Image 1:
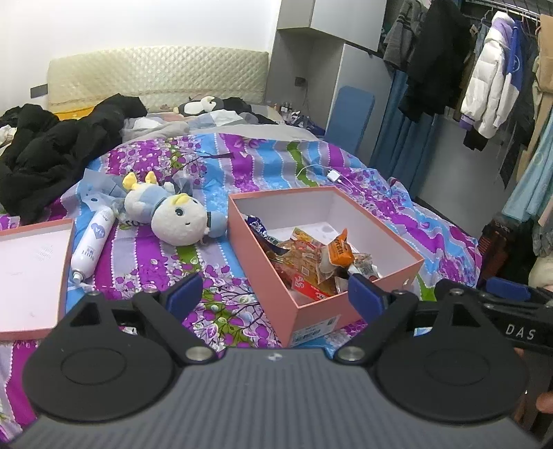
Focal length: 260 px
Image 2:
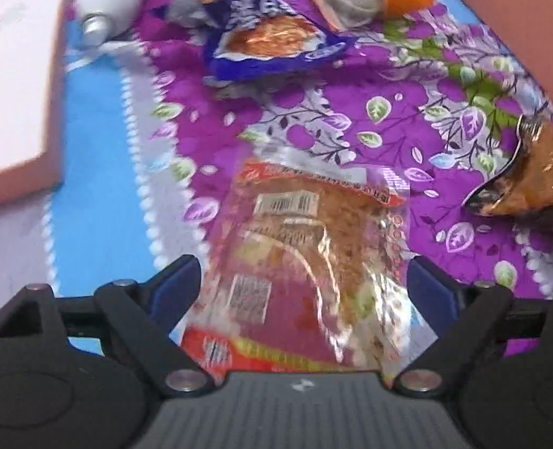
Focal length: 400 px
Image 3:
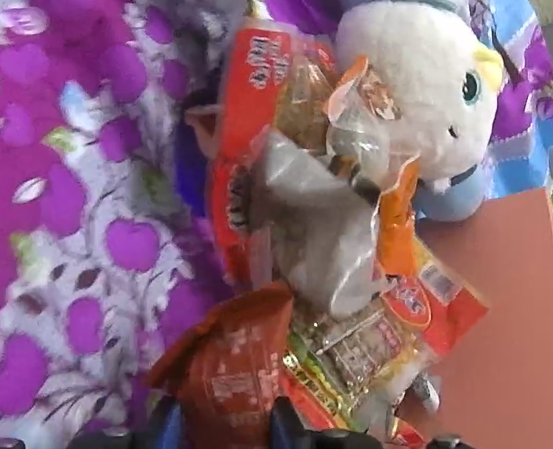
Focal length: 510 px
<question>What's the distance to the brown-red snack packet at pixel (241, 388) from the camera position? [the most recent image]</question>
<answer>0.140 meters</answer>
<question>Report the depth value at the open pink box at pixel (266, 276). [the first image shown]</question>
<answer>0.420 meters</answer>
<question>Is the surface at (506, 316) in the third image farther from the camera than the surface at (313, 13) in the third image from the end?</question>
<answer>nope</answer>
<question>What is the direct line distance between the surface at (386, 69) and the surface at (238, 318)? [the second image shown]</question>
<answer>0.205 meters</answer>
